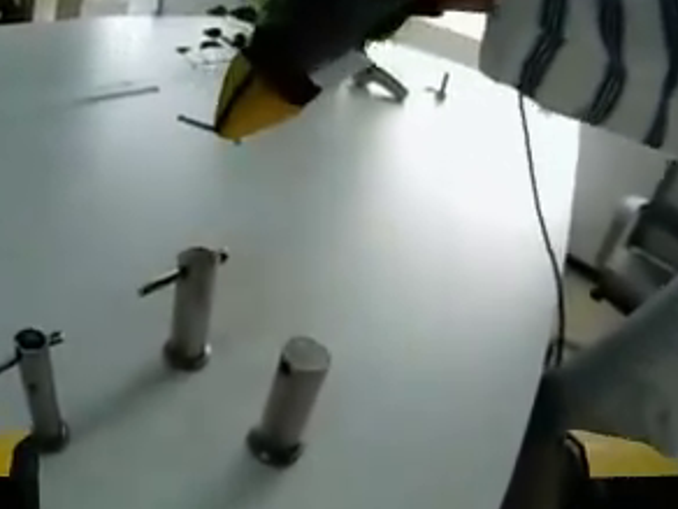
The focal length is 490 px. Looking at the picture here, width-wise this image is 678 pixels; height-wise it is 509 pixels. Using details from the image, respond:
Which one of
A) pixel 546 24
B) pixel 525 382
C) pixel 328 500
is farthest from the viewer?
pixel 525 382

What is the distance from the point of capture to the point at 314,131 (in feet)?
2.072

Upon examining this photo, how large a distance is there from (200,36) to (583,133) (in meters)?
1.911

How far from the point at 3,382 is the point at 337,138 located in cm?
51.6

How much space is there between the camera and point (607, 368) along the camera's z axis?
0.276 metres

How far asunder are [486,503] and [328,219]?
276mm

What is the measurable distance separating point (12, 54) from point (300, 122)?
1.706ft

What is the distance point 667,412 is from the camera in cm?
23.0

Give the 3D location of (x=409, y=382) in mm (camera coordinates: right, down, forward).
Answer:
(43, 76, 285)

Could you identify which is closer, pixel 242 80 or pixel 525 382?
pixel 242 80

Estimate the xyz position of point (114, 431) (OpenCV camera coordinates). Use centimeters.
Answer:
(-10.0, 8.3, 19.9)

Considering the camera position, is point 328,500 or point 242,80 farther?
point 242,80

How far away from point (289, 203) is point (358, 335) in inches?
6.67

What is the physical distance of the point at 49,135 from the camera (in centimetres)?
42.7

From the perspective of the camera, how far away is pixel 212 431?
0.714 feet

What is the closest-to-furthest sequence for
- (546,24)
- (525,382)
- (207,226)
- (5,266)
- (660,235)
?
1. (546,24)
2. (5,266)
3. (525,382)
4. (207,226)
5. (660,235)

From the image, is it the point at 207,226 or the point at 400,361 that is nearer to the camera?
the point at 400,361

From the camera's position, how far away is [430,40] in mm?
2420

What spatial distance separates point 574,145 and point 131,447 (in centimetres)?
124.8

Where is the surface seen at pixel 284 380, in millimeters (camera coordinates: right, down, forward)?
(-21, 49, 189)

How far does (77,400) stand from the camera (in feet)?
0.669

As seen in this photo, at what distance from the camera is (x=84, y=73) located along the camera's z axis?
24.74 inches

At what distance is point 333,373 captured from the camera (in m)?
0.274
